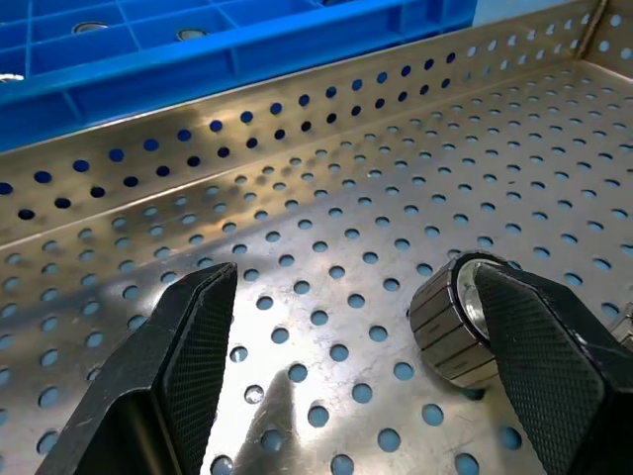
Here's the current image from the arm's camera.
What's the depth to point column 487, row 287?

Approx. 0.098 m

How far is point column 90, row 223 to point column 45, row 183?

Approx. 0.024 m

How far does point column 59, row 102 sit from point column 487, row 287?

Approx. 0.169 m

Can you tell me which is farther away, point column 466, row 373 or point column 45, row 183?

Point column 45, row 183

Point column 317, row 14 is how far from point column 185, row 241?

Approx. 0.125 m

